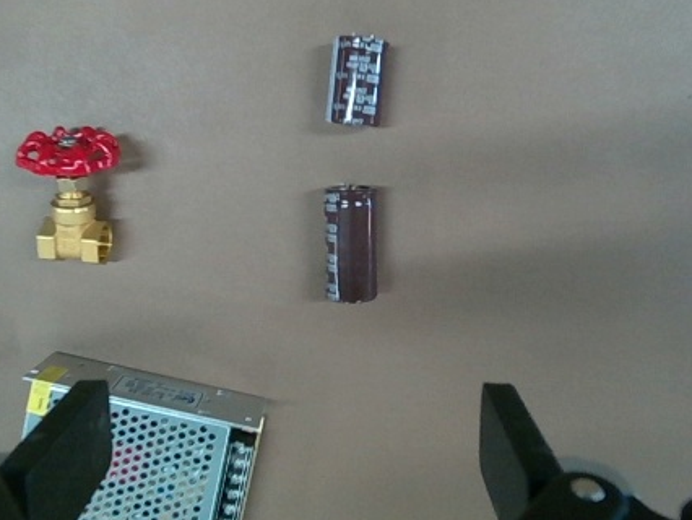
Operator: With the electrolytic capacitor at 356,67 held fixed, is a leftward move what the gripper needs to line up with it? Reply YES or NO.
Robot: NO
Operator: In the wrist camera image, which vertical direction is the brown cylindrical capacitor at 350,205 from the electrolytic capacitor at 356,67? Reply with down or up.
Robot: down
Operator: Can you tell me which way the gripper should slide sideways to line up with the brown cylindrical capacitor at 350,205?
Robot: right
